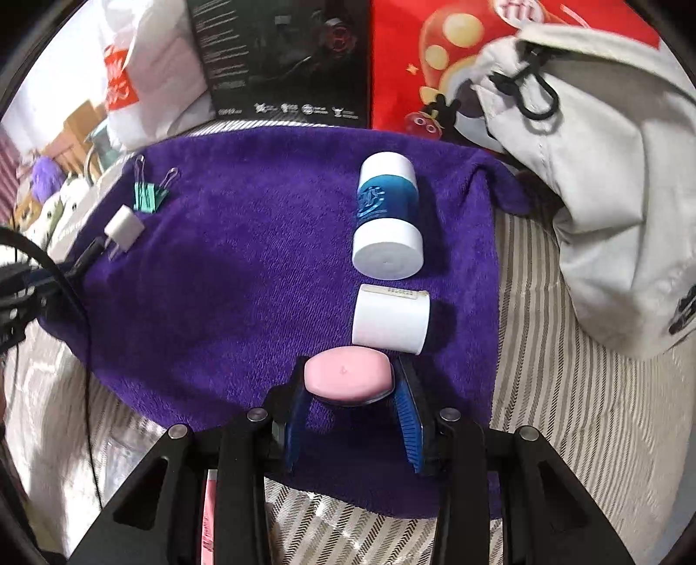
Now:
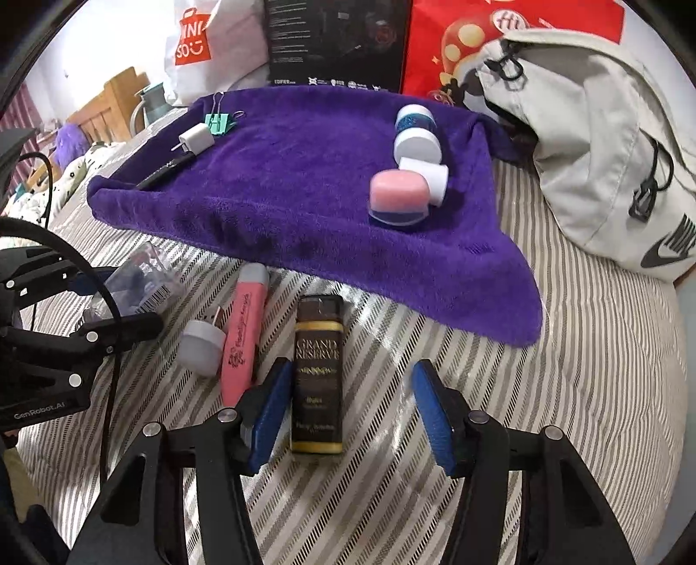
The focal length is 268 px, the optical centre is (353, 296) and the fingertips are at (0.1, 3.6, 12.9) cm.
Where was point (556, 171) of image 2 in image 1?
[584, 246]
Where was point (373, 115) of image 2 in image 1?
[331, 167]
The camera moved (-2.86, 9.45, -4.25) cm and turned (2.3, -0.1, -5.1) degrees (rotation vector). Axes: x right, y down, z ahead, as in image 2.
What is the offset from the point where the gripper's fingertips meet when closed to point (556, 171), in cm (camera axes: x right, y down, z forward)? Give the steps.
Match in image 1: (584, 246)
Lens distortion: too large to triangulate
Depth ≈ 16.1 cm
Right of the camera ≈ 17.3 cm
Down from the camera ≈ -10.6 cm
From the fingertips = (right, down, depth) − fingertips = (17.3, -10.6, 16.1) − (0.1, 3.6, 12.9) = (17.2, -14.2, 3.2) cm
Would closing now pinch that exact spot? no
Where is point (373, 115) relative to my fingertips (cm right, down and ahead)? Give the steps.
Match in image 1: (331, 167)
Lens distortion: too large to triangulate
Depth ≈ 23.0 cm
Right of the camera ≈ 2.1 cm
Down from the camera ≈ -18.6 cm
From the fingertips = (right, down, depth) − fingertips = (2.1, -18.6, 23.0) − (0.1, 3.6, 12.9) = (2.0, -22.2, 10.1) cm
Would closing now pinch that exact spot? no
